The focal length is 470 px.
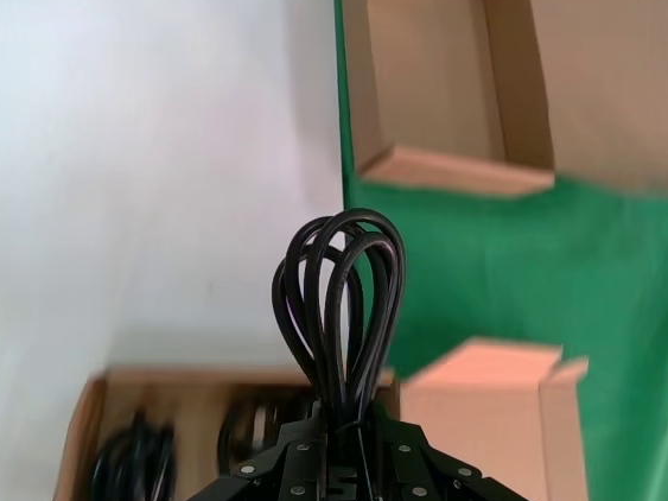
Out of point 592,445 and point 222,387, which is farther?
point 592,445

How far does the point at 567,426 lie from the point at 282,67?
0.401 meters

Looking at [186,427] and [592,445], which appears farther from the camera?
[592,445]

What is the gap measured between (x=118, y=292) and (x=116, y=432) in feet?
0.283

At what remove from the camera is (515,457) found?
0.371 metres

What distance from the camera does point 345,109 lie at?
0.393 meters

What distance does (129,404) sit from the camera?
0.282 meters

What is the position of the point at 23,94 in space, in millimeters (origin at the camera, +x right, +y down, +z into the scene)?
(-204, -103, 304)

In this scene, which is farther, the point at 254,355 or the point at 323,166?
the point at 323,166

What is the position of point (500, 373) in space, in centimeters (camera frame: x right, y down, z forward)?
(12.8, 9.5, 35.6)

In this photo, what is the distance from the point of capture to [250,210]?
13.75 inches

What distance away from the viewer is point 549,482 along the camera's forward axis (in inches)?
15.34

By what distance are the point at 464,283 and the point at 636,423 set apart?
23.7 centimetres

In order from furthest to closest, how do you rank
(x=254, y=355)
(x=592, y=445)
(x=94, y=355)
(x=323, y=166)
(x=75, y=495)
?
(x=592, y=445), (x=323, y=166), (x=254, y=355), (x=94, y=355), (x=75, y=495)

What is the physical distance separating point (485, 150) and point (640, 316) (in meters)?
0.248

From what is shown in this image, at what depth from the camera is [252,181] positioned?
0.354 m

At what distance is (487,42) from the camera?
47.3cm

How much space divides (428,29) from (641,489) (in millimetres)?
484

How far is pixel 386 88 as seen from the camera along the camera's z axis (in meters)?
0.412

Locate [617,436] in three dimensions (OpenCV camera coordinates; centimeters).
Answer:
(27.3, 17.9, 44.0)

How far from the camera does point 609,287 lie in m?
0.480

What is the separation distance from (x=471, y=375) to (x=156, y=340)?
0.223 m

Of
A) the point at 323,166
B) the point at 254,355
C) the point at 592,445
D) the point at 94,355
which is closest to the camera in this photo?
the point at 94,355
